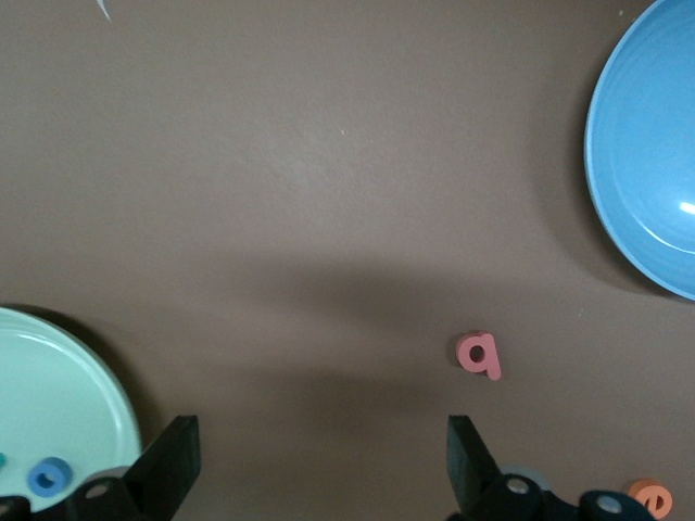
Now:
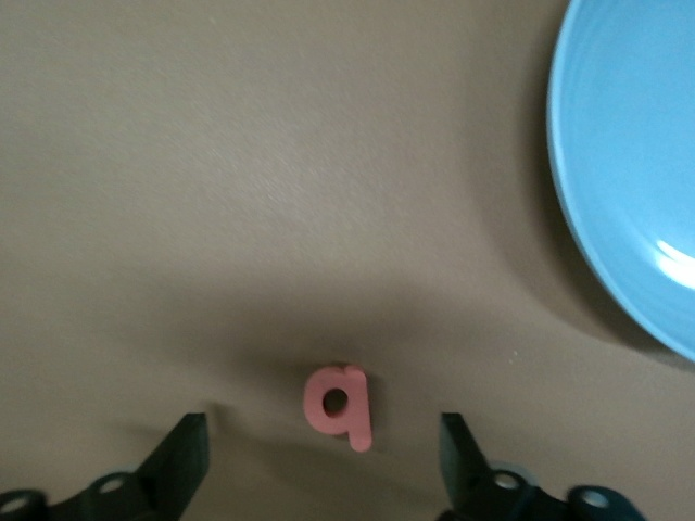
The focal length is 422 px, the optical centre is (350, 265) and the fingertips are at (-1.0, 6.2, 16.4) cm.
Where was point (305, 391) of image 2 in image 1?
[458, 348]
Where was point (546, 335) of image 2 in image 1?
[600, 295]
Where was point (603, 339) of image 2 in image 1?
[637, 293]
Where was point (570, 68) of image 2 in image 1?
[600, 110]
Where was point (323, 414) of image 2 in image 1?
[470, 360]
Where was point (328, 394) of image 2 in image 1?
[472, 349]
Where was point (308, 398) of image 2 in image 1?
[461, 353]
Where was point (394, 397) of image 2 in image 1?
[510, 346]
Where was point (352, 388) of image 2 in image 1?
[486, 344]
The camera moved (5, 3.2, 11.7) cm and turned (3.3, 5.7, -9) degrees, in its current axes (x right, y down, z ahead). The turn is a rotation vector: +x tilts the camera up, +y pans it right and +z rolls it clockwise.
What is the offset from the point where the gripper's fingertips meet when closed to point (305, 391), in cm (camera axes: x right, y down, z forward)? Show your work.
In image 1: (458, 348)
Lens distortion: small
Corrected for the turn = (458, 348) rotated by (-3.3, -5.7, 9) degrees = (400, 384)
Shift in x = 400 - 305 = 95 px
Pixels from centre = 400 - 350 = 50 px
Depth = (focal length * move right - pixels from centre * move ahead) / shift = (422 * 5 - 50 * 11.7) / 95 = (2110 - 585) / 95 = 1525 / 95 = 16.1 cm
Right of the camera = (x - centre x) * depth / focal length = (305 - 350) * 16.1 / 422 = -1.7 cm
Down from the camera = (y - centre y) * depth / focal length = (391 - 265) * 16.1 / 422 = 4.8 cm
Offset = (right, down, depth) - fingertips = (-1.7, 4.8, 16.1) - (-1.0, 6.2, 16.4) = (-0.7, -1.4, -0.3) cm
Between the fingers? maybe
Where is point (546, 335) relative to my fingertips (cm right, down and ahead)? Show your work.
In image 1: (600, 295)
Lens distortion: small, but the shift is too small to rely on once the turn is undone
Depth: about 17.5 cm
Right of the camera = (x - centre x) * depth / focal length = (546 - 350) * 17.5 / 422 = 8.1 cm
Down from the camera = (y - centre y) * depth / focal length = (335 - 265) * 17.5 / 422 = 2.9 cm
Offset = (right, down, depth) - fingertips = (8.1, 2.9, 17.5) - (-1.0, 6.2, 16.4) = (9.1, -3.3, 1.1) cm
Between the fingers? no
